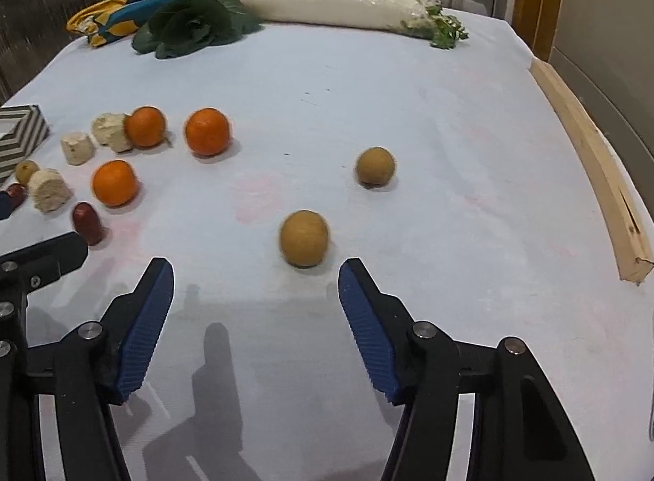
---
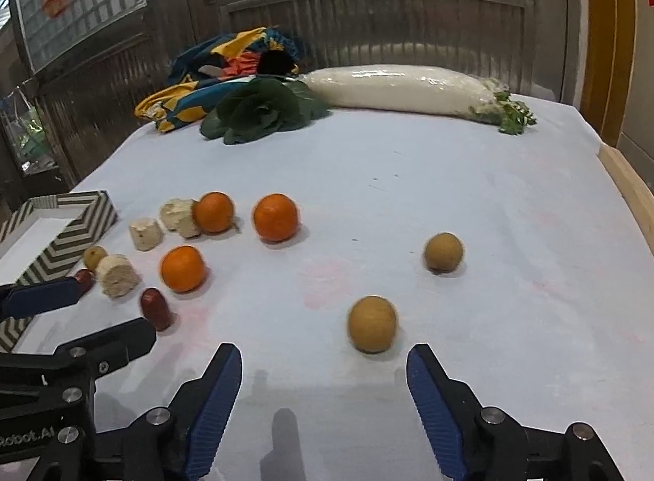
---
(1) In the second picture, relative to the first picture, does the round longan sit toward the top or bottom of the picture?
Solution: Bottom.
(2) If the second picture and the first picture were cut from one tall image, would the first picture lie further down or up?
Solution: Down.
